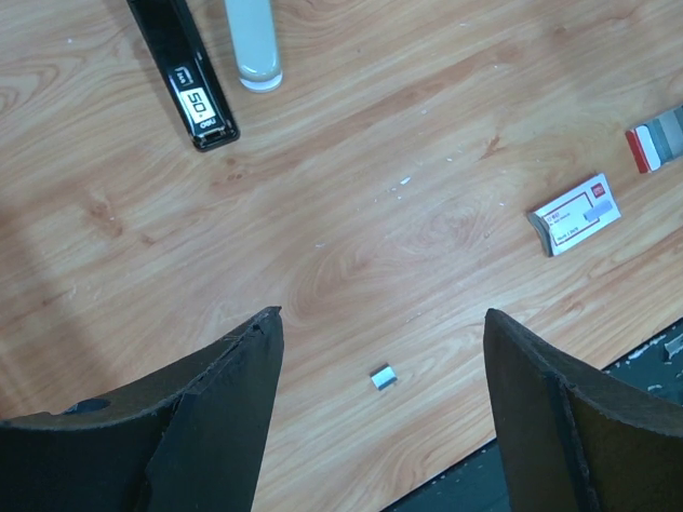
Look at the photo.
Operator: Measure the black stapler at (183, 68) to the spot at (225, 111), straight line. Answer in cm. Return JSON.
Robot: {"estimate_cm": 3.4}
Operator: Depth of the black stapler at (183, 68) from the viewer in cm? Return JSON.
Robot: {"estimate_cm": 29.3}
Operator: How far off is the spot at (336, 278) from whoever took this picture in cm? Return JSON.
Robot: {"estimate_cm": 34.4}
